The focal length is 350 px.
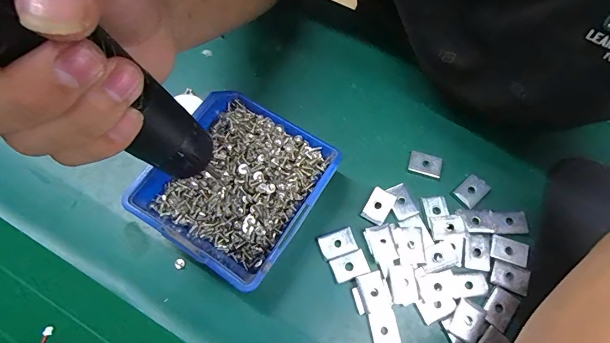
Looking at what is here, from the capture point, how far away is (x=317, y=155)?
0.27 meters

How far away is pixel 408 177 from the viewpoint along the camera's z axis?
0.31 m

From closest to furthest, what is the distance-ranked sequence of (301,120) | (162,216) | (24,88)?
1. (24,88)
2. (162,216)
3. (301,120)

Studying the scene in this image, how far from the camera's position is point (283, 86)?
35.0 centimetres

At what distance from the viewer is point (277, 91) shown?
347 mm

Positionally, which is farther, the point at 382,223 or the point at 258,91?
the point at 258,91

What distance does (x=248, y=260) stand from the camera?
0.26 metres

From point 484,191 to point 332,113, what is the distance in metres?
0.15

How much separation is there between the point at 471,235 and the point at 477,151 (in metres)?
0.08

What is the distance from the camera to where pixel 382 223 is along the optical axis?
0.949ft

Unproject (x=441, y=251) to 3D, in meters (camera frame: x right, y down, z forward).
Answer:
(0.107, 0.063, 0.278)

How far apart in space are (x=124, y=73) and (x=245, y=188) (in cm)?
15.4

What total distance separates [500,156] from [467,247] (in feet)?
0.31

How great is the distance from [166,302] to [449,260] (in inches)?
8.69

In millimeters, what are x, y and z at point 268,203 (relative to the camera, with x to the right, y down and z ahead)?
(-27, 24, 262)

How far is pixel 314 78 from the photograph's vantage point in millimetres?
354

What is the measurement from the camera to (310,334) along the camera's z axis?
10.45 inches

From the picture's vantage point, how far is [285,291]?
0.914ft

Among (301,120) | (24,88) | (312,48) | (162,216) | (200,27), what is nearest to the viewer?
(24,88)

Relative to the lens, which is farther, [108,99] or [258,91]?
[258,91]

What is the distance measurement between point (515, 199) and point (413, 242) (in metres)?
0.10

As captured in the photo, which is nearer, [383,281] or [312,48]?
[383,281]

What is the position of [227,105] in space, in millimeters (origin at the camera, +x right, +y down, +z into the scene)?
(-62, -52, 282)
